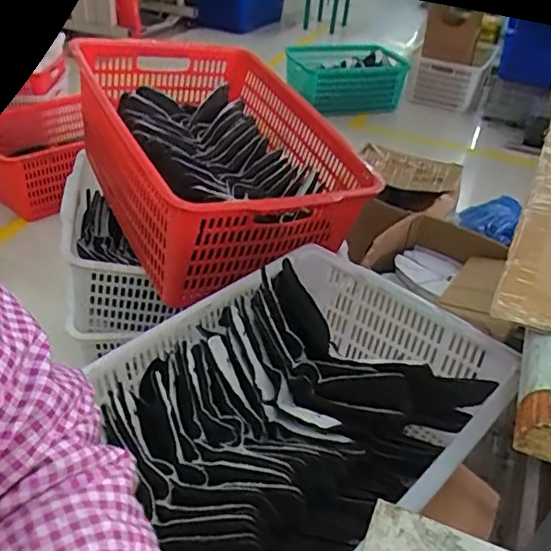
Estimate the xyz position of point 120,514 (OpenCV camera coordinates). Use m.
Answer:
(-0.078, 0.120, 0.288)

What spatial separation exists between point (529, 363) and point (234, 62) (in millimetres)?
1086

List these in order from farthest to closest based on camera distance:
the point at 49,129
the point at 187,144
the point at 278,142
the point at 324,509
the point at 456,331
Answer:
the point at 49,129 > the point at 278,142 > the point at 187,144 > the point at 456,331 > the point at 324,509

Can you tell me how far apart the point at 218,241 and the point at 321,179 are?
32.7 cm

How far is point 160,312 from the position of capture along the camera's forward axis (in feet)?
3.706

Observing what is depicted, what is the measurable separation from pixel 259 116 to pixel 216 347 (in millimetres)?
665

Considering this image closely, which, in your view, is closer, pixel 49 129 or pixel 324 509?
pixel 324 509

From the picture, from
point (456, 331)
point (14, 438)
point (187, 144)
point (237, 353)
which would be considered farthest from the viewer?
point (187, 144)

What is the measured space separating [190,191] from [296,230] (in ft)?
0.616

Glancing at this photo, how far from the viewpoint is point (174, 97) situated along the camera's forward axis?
1195 millimetres

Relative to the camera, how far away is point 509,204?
1.812 metres

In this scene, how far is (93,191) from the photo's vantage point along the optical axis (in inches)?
48.03

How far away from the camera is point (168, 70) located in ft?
4.068

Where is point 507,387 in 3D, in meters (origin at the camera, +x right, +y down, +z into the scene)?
(0.297, 0.144, 0.738)

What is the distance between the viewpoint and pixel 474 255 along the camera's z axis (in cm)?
143.3

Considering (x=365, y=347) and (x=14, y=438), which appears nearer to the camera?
(x=14, y=438)

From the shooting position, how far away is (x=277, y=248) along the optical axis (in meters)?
0.965

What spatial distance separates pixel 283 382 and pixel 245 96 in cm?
76.9

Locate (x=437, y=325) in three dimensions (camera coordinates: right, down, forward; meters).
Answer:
(0.238, 0.073, 0.845)

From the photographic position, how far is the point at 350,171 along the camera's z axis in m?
1.066

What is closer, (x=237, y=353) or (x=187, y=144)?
(x=237, y=353)

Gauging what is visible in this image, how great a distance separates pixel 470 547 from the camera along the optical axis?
1.295 feet

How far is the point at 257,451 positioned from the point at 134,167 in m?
0.532
